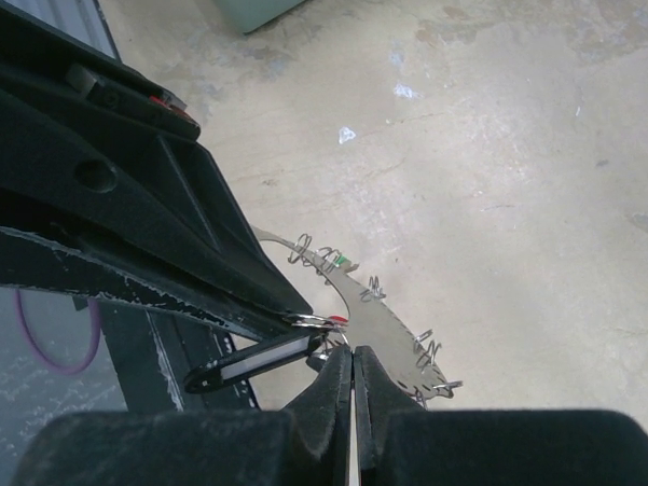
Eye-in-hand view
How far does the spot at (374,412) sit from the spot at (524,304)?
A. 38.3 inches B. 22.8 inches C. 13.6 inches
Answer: C.
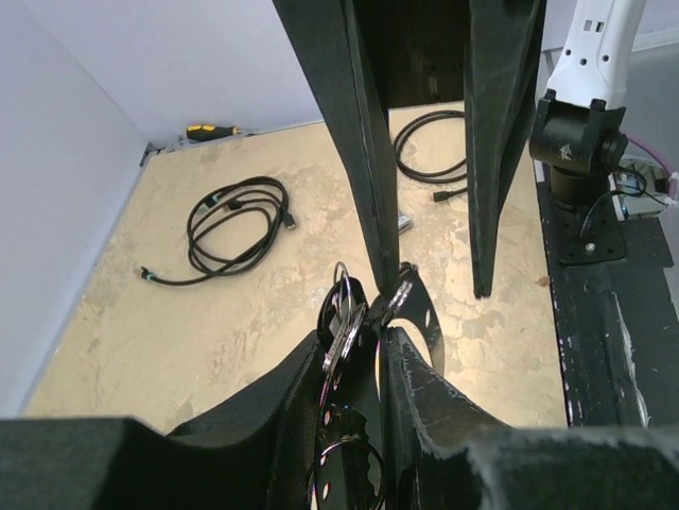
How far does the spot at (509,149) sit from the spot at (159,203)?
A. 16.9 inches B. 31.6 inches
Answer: B.
